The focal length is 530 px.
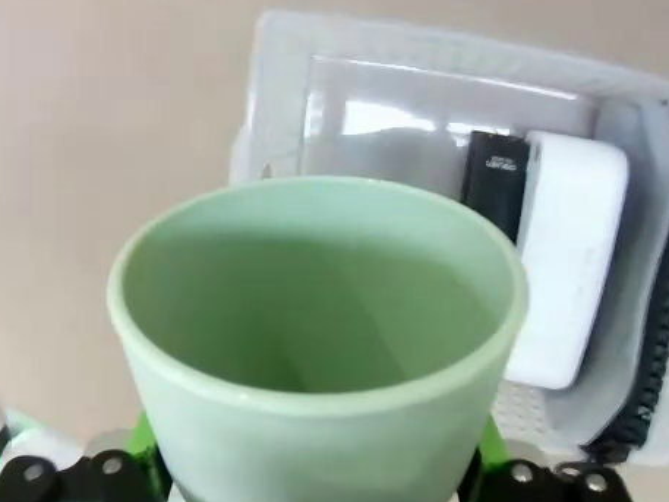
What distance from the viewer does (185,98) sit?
0.35m

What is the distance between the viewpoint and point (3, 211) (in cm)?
43.6

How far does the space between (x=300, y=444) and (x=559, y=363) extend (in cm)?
22.5

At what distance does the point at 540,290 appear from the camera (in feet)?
0.83

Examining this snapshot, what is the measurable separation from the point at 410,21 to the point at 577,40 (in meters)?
0.10

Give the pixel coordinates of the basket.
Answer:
(275,78)

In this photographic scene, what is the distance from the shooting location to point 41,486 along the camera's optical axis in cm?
8.3

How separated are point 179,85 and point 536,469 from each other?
333mm

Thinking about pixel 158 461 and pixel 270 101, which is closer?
pixel 158 461

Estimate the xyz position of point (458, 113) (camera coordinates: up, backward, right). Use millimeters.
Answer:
(80, -301, 74)

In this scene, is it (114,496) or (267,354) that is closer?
(114,496)

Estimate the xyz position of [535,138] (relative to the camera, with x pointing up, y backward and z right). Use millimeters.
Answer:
(54, -245, 99)

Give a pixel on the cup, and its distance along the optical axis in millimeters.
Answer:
(316, 356), 142 millimeters

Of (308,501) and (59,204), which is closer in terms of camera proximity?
(308,501)

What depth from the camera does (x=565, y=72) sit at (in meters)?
0.28

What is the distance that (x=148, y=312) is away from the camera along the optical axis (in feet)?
0.33

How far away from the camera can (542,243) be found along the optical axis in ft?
0.81

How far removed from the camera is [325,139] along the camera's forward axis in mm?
331

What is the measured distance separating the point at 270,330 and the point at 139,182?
0.28 m
